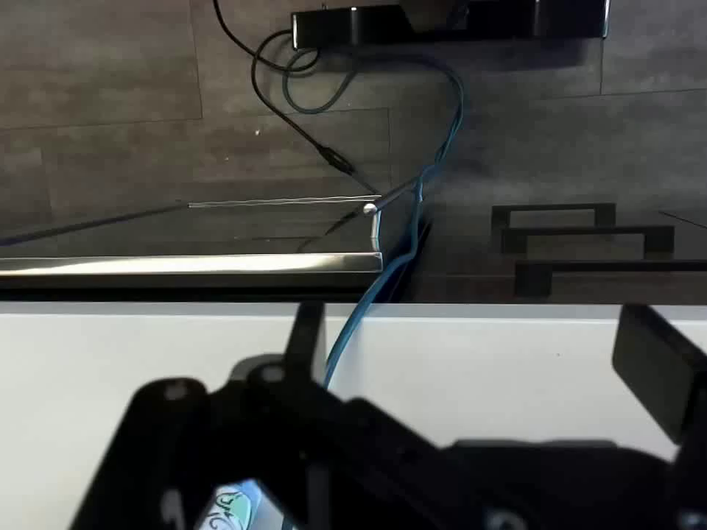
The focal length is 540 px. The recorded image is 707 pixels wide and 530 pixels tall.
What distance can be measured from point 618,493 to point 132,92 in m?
1.562

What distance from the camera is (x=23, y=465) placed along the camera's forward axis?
0.537m

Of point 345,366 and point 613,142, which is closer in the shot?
point 345,366

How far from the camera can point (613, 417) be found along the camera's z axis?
1.326 ft

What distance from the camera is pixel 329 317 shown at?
42.9 cm

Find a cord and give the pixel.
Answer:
(417,203)

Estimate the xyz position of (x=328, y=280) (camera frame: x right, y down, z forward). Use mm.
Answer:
(-22, 14, 478)

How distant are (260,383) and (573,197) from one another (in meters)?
1.290

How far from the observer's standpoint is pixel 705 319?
381 millimetres

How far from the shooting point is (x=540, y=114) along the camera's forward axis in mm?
1257

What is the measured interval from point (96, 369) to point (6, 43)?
4.550 ft

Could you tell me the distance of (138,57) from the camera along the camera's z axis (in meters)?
1.411

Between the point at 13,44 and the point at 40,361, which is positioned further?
the point at 13,44

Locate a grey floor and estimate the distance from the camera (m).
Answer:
[76,73], 1.452 m

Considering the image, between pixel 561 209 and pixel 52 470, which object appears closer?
pixel 52 470

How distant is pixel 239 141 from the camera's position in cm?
140.1

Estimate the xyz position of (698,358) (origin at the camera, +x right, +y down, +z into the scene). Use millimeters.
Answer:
(81, 22, 124)

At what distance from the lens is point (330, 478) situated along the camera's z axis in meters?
0.095

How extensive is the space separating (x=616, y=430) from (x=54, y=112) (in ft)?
5.158
